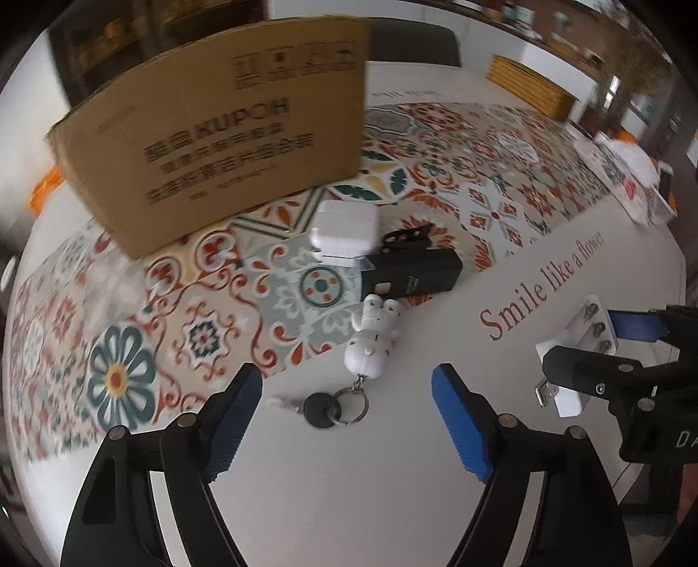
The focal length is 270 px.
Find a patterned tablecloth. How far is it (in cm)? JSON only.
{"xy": [479, 173], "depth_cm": 25.4}
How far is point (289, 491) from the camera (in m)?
0.124
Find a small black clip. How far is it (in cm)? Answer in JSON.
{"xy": [406, 234], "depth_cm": 18.9}
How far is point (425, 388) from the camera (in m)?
0.154
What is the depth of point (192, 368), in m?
0.155
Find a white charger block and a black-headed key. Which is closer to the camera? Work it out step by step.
White charger block: at (345, 230), depth ≈ 17.1 cm
Black-headed key: at (320, 407), depth ≈ 14.3 cm
Compare the depths: 14.3 < 17.1
Answer: black-headed key
